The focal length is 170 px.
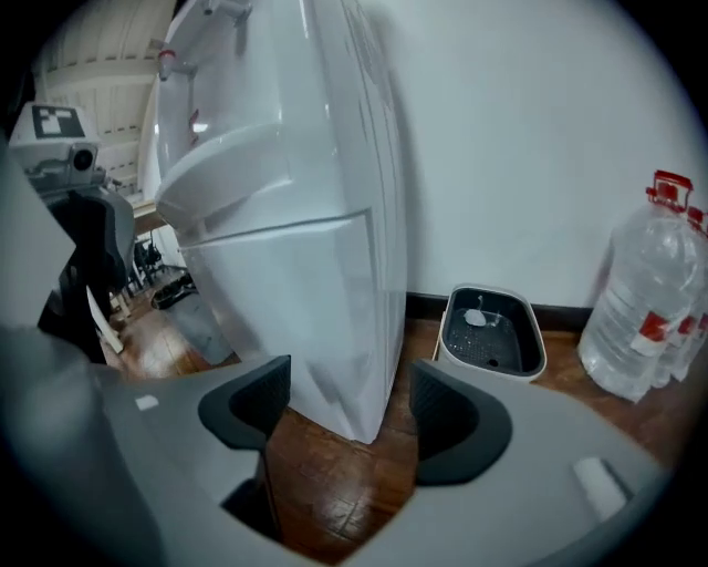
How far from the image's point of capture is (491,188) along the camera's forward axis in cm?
26.8

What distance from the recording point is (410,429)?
255 mm

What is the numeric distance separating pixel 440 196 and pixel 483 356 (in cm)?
32.9

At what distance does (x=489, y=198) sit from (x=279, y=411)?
46.1 centimetres

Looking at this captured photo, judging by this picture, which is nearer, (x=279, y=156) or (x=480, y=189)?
(x=279, y=156)

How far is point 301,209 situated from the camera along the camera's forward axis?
0.256 ft

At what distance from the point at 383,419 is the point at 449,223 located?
1.451ft

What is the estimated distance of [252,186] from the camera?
79 millimetres

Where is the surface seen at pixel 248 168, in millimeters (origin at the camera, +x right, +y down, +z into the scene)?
(-58, -61, 73)

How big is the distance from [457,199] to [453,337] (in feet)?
0.94

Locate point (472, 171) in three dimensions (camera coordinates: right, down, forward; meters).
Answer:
(0.246, -0.224, 0.266)

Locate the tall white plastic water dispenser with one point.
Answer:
(277, 145)

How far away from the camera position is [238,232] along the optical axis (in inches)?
4.02

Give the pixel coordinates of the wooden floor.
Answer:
[322, 487]

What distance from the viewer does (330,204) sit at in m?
0.07

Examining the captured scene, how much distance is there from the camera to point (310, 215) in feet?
0.26

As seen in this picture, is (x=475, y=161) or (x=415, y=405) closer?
(x=415, y=405)

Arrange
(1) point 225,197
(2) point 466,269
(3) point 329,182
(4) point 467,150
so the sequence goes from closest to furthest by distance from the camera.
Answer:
(3) point 329,182 < (1) point 225,197 < (4) point 467,150 < (2) point 466,269

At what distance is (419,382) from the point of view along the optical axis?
71mm
